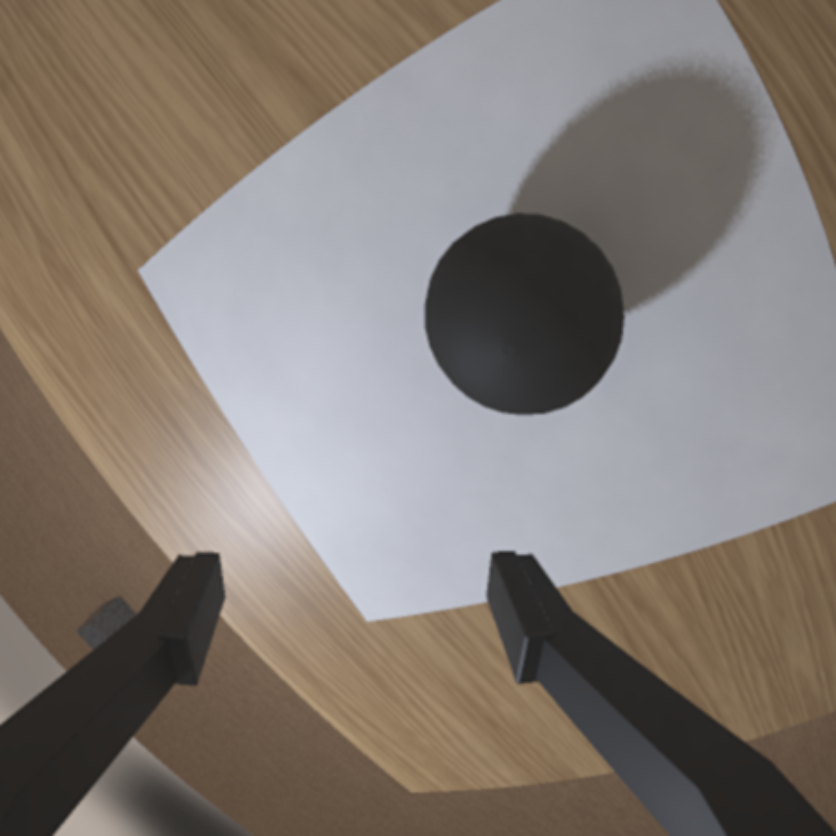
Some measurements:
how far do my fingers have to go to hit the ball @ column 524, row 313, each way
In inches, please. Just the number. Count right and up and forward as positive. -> (2.0, 2.1, 2.2)
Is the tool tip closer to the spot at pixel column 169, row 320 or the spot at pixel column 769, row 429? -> spot at pixel column 769, row 429
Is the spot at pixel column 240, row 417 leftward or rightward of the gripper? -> left
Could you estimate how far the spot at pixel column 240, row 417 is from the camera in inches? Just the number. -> 12.7
